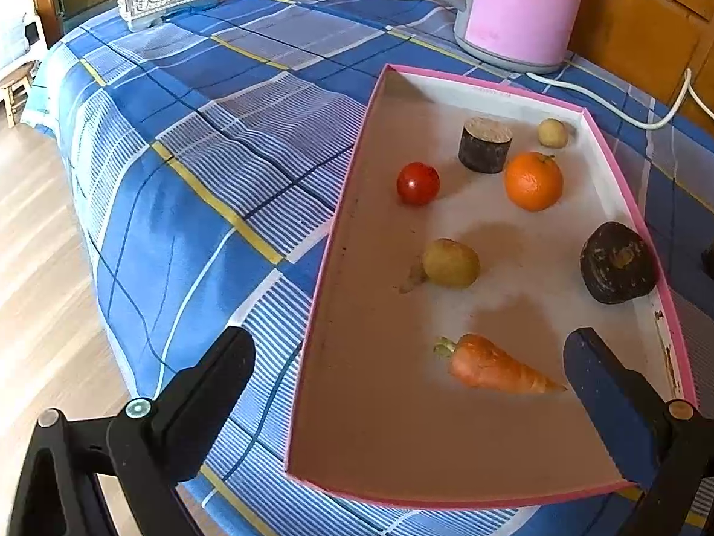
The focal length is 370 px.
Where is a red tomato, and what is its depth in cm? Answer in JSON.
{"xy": [419, 181], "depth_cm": 21.0}
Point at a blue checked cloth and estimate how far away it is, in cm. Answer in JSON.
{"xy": [205, 135], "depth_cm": 24.4}
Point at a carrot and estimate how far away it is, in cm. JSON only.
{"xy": [476, 364], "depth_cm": 14.1}
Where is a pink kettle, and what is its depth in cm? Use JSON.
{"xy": [517, 1], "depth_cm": 33.2}
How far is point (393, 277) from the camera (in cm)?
18.7
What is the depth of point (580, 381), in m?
0.09
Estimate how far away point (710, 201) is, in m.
0.30
